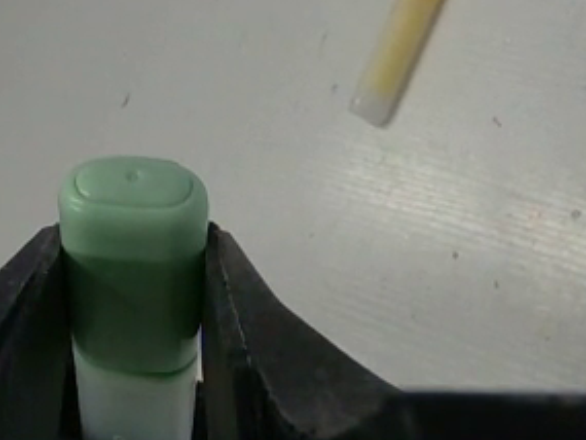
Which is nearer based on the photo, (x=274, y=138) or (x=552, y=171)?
(x=552, y=171)

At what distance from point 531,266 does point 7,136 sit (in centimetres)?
43.8

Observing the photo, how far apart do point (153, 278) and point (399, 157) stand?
1.188 ft

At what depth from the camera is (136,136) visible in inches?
23.10

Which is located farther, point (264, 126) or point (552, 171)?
point (264, 126)

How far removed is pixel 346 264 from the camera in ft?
1.591

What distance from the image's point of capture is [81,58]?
0.635 meters

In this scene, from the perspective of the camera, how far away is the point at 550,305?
42.7cm

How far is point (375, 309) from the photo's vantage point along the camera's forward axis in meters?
0.472

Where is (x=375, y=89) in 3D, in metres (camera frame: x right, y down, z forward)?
(0.047, -0.078, 0.487)

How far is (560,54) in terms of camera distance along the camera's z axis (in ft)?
1.466

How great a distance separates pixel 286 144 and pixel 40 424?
42.3cm

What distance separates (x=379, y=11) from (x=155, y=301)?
15.89 inches

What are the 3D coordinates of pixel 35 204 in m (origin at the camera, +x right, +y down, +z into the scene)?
(-0.206, -0.012, 0.627)

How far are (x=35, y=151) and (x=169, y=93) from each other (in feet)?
0.459

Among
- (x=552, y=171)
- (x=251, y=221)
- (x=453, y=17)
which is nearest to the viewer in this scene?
(x=552, y=171)

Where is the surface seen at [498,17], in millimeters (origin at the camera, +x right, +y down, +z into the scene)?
(114, -114, 467)

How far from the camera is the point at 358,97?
1.621ft

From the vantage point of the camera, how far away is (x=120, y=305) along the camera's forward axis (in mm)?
135

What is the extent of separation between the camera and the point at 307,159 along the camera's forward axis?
1.676 ft

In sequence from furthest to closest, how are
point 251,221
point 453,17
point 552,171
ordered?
point 251,221, point 453,17, point 552,171

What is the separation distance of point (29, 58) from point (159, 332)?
0.588m

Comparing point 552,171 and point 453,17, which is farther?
point 453,17
